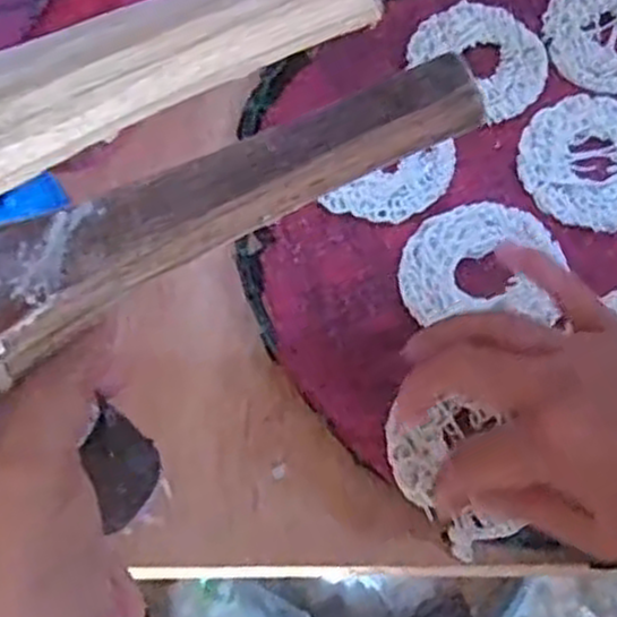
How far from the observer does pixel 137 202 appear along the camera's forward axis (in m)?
0.226

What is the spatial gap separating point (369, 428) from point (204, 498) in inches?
3.09

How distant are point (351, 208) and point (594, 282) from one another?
12.8 cm

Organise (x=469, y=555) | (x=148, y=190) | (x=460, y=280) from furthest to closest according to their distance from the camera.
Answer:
(x=460, y=280)
(x=469, y=555)
(x=148, y=190)

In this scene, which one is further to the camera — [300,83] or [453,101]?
[300,83]

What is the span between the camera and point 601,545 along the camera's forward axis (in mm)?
309

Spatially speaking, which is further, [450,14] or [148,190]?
[450,14]

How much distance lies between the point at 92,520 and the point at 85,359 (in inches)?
1.68

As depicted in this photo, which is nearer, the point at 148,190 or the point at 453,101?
the point at 453,101

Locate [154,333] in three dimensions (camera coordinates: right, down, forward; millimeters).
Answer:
(-73, 11, 434)

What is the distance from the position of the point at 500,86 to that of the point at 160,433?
25.3cm

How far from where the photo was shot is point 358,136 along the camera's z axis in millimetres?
205

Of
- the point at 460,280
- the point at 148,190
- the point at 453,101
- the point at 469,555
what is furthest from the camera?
the point at 460,280

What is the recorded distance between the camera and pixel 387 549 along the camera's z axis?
389 mm

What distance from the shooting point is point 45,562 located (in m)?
0.238

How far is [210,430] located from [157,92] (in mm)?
257

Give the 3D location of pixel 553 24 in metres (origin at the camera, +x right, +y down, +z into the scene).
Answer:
(0.142, -0.165, 0.474)

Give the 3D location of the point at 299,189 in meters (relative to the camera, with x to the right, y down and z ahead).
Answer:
(-0.002, -0.029, 0.211)

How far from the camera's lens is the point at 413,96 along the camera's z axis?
0.671 ft

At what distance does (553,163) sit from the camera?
0.436 metres

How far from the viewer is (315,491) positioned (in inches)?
15.78

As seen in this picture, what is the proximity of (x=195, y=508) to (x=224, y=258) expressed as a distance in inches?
4.77

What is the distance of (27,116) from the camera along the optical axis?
181 mm
